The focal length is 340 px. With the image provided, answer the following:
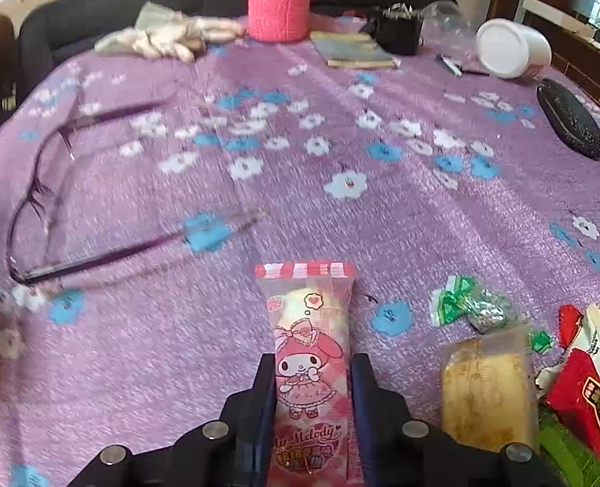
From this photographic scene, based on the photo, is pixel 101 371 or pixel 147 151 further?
pixel 147 151

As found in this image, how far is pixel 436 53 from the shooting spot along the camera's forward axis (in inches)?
15.56

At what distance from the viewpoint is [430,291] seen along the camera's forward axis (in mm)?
158

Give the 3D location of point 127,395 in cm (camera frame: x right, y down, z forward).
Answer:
(-7.3, 6.2, 12.1)

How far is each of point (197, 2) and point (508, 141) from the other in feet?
4.004

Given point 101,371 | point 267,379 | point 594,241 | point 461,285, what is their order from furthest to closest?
point 594,241 → point 461,285 → point 101,371 → point 267,379

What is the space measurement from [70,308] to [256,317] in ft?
0.326

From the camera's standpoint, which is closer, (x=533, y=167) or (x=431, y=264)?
(x=431, y=264)

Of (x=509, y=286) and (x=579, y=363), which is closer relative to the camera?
(x=579, y=363)

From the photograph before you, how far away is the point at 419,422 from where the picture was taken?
0.247ft

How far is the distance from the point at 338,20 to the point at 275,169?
379mm

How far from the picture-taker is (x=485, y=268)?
166 millimetres

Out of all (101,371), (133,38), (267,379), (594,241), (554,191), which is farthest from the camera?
(133,38)

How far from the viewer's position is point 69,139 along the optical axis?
0.243 meters

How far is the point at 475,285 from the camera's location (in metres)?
0.148

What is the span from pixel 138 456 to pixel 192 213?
0.139m

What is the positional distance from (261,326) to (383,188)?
11.2 centimetres

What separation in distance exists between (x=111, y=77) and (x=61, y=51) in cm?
108.2

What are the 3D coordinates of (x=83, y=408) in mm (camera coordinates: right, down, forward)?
(-95, 68, 114)

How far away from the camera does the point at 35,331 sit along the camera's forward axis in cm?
13.4

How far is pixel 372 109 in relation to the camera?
26.0cm

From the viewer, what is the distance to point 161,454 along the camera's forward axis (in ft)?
0.225

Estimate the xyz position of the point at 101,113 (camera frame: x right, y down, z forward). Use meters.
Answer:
(-0.190, -0.129, 0.273)
